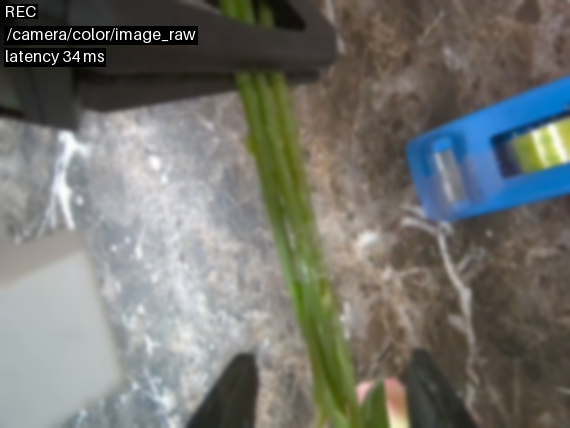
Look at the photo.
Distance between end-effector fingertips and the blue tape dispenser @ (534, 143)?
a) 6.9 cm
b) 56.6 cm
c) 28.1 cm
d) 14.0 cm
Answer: d
